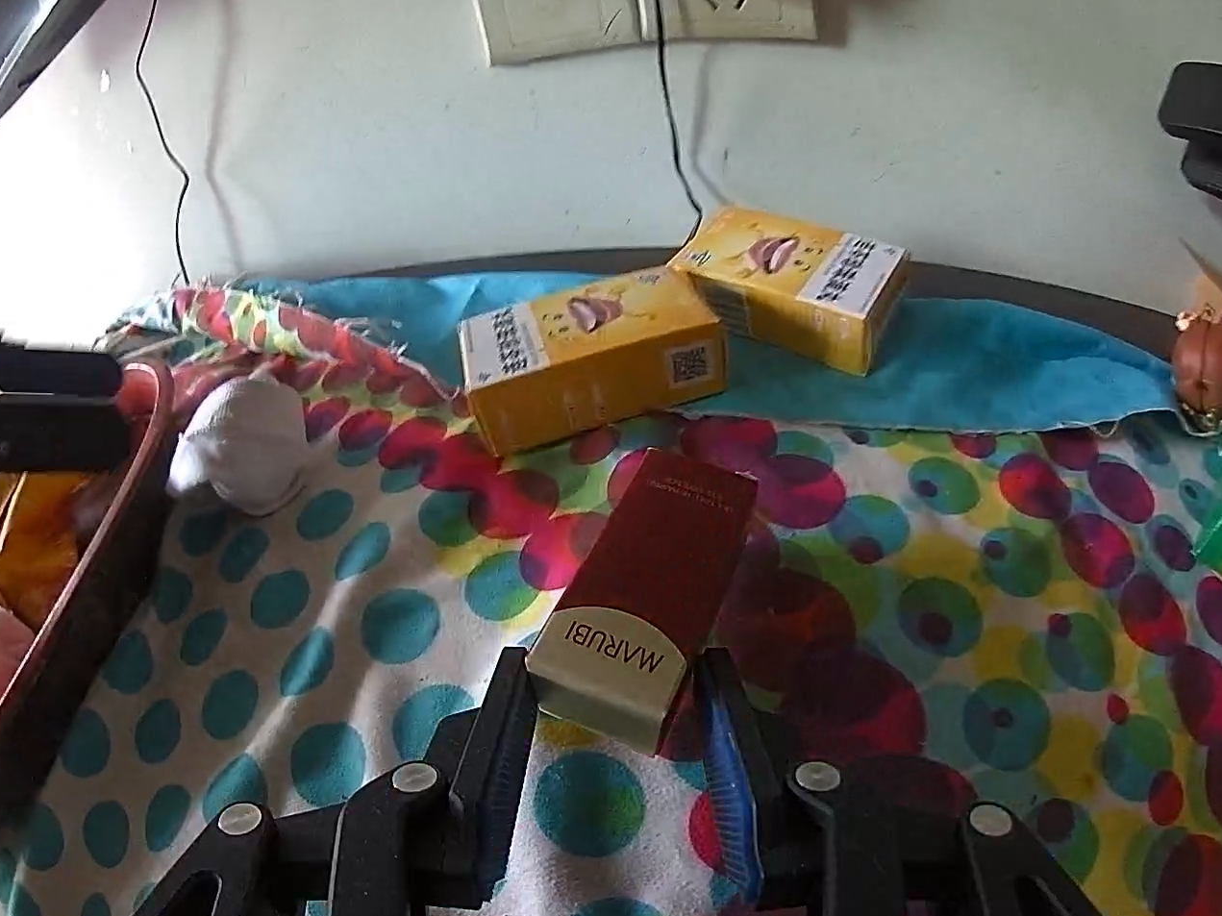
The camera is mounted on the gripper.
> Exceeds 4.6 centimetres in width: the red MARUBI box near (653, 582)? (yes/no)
no
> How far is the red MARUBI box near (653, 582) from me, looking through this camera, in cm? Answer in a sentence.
The distance from the camera to the red MARUBI box near (653, 582) is 11.4 centimetres.
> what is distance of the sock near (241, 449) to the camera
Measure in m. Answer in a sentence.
Seen from the camera, the sock near (241, 449) lies at a depth of 0.180 metres.
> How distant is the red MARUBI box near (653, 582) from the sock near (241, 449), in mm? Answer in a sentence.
The direct distance between the sock near (241, 449) and the red MARUBI box near (653, 582) works out to 159 millimetres.
